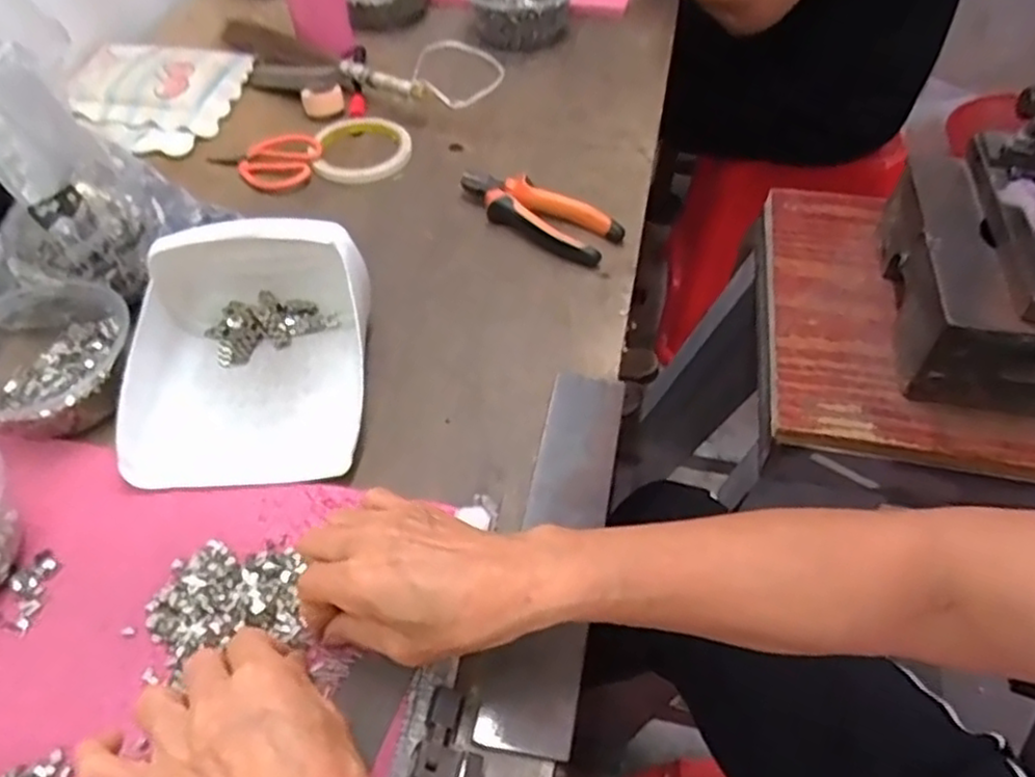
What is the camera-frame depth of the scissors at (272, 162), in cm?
68.7
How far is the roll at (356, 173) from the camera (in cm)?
70.9
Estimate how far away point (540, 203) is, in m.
0.617
